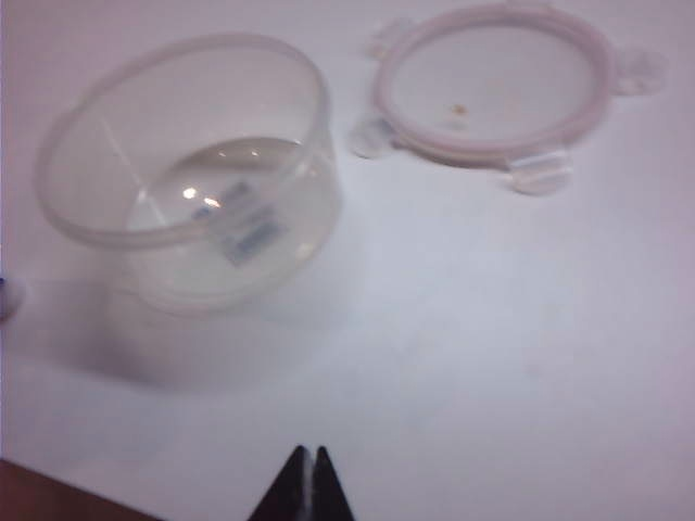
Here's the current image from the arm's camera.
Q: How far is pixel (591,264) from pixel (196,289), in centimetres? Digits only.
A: 21.5
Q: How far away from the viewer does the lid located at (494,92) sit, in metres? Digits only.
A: 0.339
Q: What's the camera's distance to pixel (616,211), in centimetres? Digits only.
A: 26.5
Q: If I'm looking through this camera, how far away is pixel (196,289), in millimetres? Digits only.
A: 288
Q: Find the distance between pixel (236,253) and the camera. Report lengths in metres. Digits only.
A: 0.298
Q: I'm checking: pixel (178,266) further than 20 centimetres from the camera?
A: Yes
